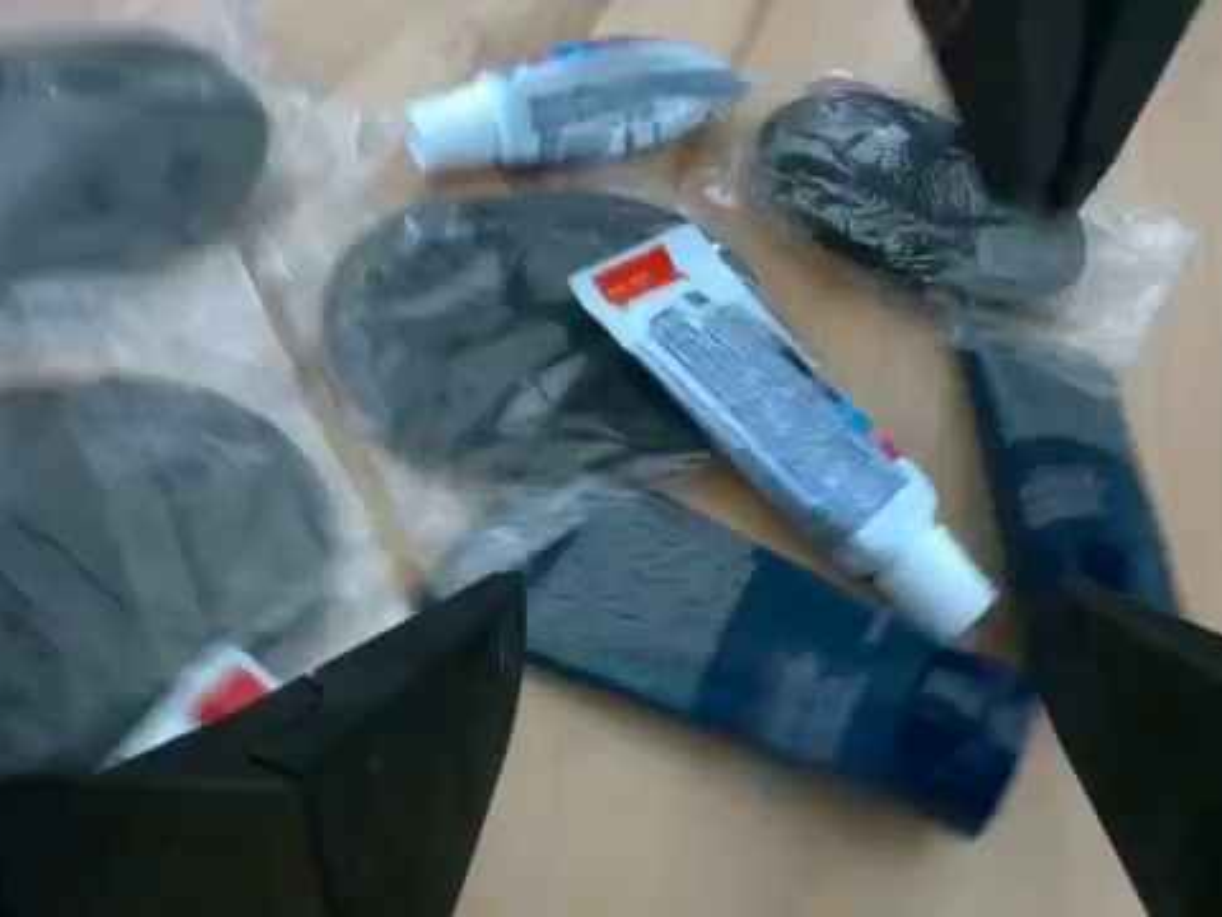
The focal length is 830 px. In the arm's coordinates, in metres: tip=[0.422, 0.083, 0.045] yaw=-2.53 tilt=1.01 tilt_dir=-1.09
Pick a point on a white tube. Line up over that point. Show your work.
White tube: pixel (665, 294)
Where the gripper would land: (715, 695)
Offset right in the image ≈ -0.012 m
Offset up in the image ≈ 0.083 m
Image right, in the arm's axes = (cos(yaw), sin(yaw)) = (cos(-2.53), sin(-2.53)) = (-0.819, -0.574)
Image up, in the arm's axes = (-sin(yaw), cos(yaw)) = (0.574, -0.819)
Move = offset right × image right + offset up × image up = -0.012 × (-0.819, -0.574) + 0.083 × (0.574, -0.819) = (0.057, -0.061) m
New position = tip + move = (0.422, 0.083) + (0.057, -0.061) = (0.479, 0.022) m
Distance to move = √(0.057² + (-0.061)²) = 0.083 m
Lined up to begin with (within 0.02 m)? 0.083 ≥ 0.02, so no
